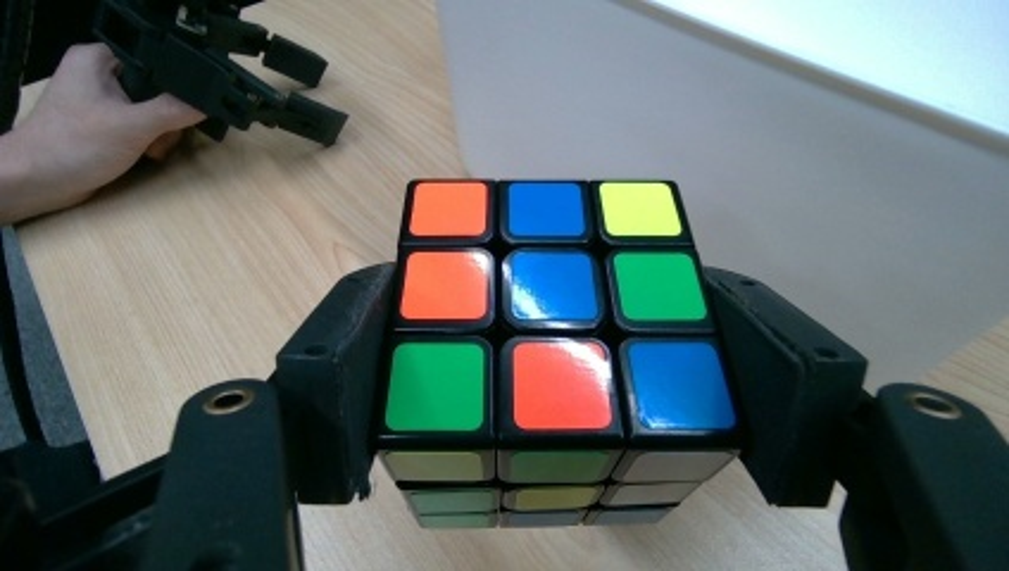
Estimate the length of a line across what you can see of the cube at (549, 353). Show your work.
Physical span: about 5.6 cm
Edge pixels: (384, 353), (719, 353)
Apparent span = 719 - 384 = 335 px
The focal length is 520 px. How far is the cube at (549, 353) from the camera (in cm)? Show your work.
Distance = focal length * physical span / apparent span = 520 * 5.6 / 335 = 8.7 cm
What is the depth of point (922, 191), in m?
0.116
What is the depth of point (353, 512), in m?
0.203
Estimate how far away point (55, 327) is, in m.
0.263
